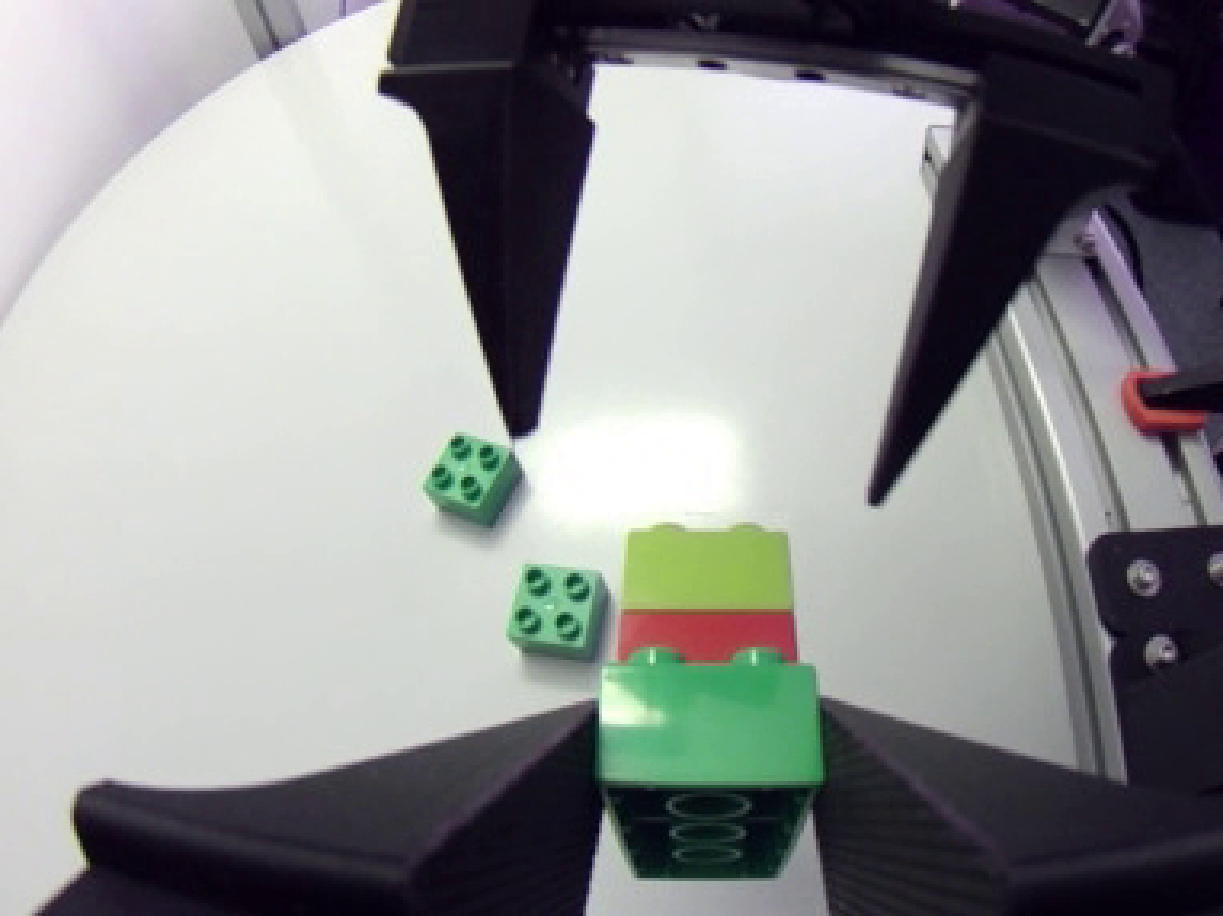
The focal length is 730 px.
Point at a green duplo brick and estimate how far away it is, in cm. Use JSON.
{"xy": [561, 594], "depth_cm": 27.2}
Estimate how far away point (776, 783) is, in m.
0.099
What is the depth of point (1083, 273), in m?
0.306
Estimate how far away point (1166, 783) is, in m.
0.184
